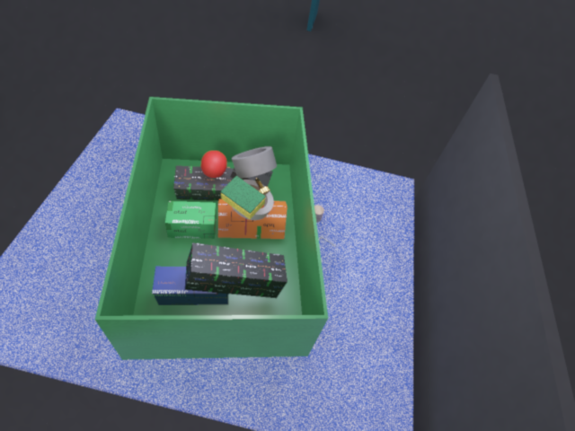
What's the range from the camera to the box at (234, 271)?
Answer: 793 millimeters
What depth does the camera see the spot at pixel (173, 197) at?
Answer: 1096 millimeters
Find the real distance, not the image one, between the box at (234, 271) and the spot at pixel (173, 197).
Answer: 404 millimeters
